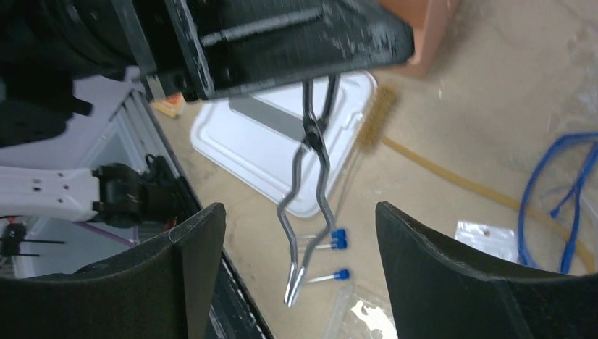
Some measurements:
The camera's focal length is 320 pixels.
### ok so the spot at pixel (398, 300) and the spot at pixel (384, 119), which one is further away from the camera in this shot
The spot at pixel (384, 119).

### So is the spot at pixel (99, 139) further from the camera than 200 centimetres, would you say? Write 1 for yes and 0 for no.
0

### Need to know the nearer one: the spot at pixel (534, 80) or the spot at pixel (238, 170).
The spot at pixel (534, 80).

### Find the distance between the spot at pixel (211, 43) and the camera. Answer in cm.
12.7 centimetres.

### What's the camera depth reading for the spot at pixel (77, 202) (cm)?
40.7 centimetres.

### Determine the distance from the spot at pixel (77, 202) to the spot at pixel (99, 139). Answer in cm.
37.1 centimetres.

